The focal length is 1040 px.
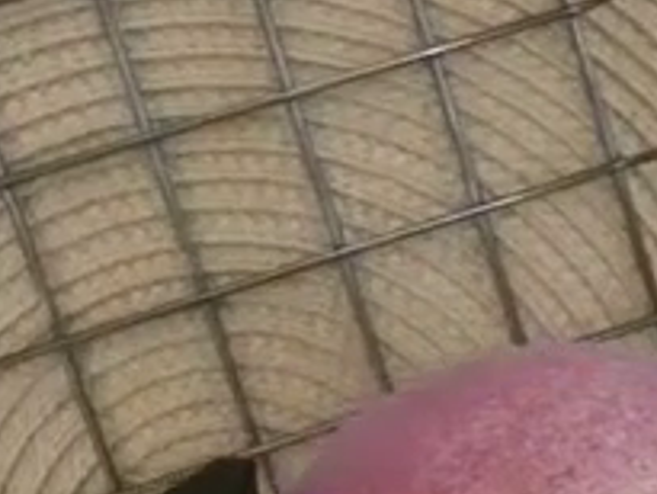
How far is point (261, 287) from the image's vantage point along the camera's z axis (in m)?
0.19

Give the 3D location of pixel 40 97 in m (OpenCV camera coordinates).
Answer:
(-0.048, -0.025, 0.185)

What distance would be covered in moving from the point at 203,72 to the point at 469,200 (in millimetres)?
51

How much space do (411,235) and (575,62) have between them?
43 millimetres

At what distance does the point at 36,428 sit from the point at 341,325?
0.06 m

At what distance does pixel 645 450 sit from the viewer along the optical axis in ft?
0.28

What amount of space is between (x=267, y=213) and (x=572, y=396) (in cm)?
10.2

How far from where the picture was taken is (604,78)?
0.619 feet

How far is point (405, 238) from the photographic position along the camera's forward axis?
0.615ft

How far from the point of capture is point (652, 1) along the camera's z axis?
189mm

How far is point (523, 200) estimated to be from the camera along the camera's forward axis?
0.19 meters

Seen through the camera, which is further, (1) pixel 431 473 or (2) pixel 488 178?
(2) pixel 488 178

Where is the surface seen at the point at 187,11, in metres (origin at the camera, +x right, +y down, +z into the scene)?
(-0.023, -0.040, 0.185)

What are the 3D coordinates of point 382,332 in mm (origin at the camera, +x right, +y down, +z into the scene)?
(10, 15, 187)

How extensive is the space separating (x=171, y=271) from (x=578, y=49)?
8.3 cm

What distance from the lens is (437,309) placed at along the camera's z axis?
0.19 m

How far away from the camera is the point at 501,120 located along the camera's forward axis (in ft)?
0.62

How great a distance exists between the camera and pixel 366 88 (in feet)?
0.61

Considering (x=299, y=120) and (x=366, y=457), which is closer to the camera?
(x=366, y=457)

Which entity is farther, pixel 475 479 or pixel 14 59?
pixel 14 59

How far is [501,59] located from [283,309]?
59 mm
